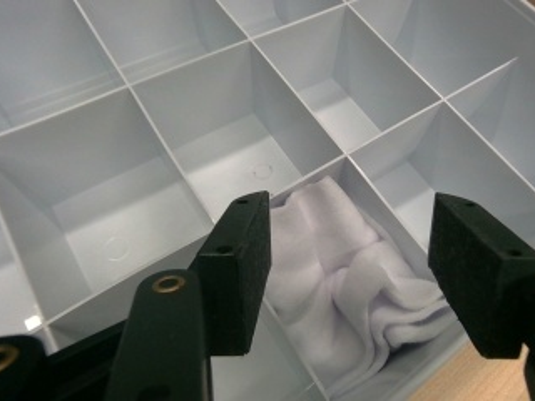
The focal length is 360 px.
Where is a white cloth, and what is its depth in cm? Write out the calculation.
Position in the image: (356, 308)
Endpoints: (283, 323), (390, 246)
Span in pixels = sqrt((390 - 283)**2 + (323 - 246)**2) = 132 px
True span ~ 7.8 cm
Depth = focal length * true span / span in pixels = 360 * 7.8 / 132 = 21.3 cm
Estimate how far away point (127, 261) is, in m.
0.243
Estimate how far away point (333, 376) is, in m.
0.207
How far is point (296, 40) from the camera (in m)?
0.274
